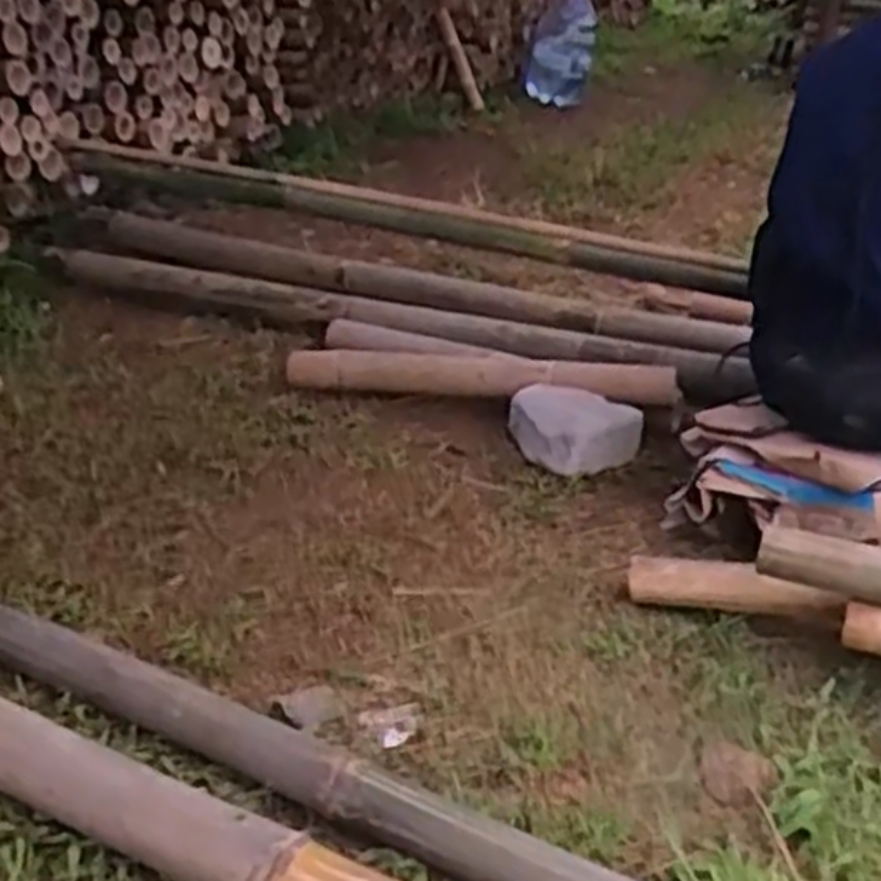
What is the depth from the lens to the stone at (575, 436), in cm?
179.0
